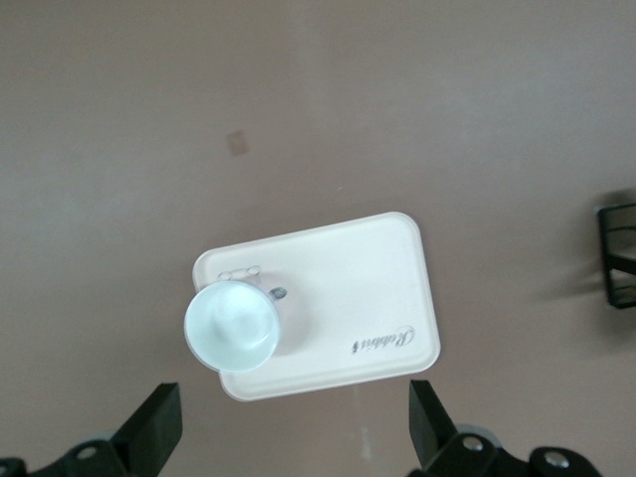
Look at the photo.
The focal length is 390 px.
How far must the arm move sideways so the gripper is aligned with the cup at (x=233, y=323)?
left by 109 mm
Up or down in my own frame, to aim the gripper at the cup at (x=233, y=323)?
down
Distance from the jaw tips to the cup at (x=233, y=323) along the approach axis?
350 mm
